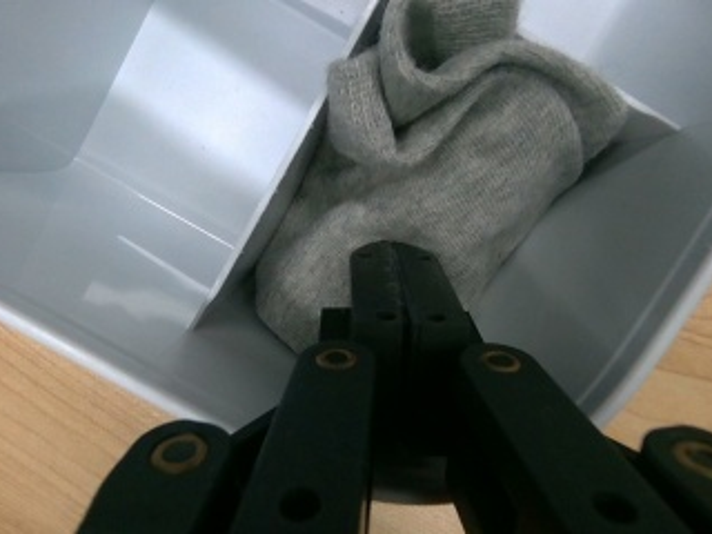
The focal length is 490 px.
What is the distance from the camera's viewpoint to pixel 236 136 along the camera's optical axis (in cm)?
13.7

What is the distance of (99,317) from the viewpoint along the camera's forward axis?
0.08 m

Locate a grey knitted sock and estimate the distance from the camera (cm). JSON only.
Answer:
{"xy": [457, 167], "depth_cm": 10.2}

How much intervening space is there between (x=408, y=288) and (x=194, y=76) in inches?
3.76

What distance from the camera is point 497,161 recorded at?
0.330 feet

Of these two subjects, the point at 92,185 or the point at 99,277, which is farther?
the point at 92,185

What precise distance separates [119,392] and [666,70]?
0.551 ft

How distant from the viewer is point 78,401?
149 millimetres

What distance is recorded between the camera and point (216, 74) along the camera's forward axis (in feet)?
0.44

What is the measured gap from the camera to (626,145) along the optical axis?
3.90 inches

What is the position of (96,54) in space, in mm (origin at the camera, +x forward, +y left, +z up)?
(121, 66, 54)

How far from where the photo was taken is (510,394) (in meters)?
0.06

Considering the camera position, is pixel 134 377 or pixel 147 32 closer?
pixel 134 377

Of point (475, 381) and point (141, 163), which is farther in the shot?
point (141, 163)

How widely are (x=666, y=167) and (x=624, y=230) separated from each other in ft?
0.04

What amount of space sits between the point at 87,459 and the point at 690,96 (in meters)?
0.18

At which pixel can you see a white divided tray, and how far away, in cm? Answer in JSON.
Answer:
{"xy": [101, 134], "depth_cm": 13.6}

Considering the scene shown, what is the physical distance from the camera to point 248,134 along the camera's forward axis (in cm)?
13.7

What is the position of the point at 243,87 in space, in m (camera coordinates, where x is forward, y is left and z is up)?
(0.136, 0.032, 0.051)
